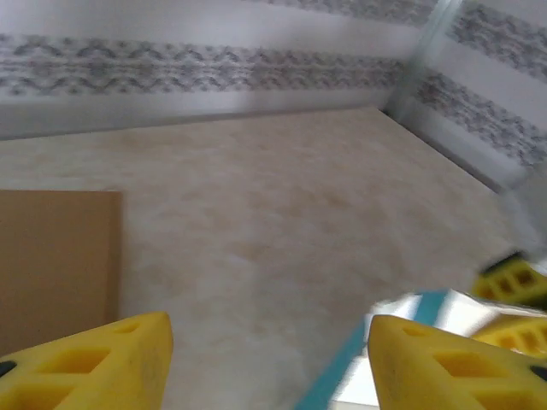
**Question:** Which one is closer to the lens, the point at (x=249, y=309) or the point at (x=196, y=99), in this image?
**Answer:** the point at (x=249, y=309)

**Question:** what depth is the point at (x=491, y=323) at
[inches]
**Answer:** 6.6 inches

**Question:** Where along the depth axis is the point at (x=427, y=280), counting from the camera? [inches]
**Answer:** 15.3 inches

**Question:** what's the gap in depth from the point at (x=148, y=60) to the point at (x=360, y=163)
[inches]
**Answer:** 4.1 inches

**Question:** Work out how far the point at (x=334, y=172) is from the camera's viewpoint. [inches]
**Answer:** 20.0 inches

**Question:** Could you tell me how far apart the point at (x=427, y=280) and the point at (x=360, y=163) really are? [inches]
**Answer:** 8.9 inches

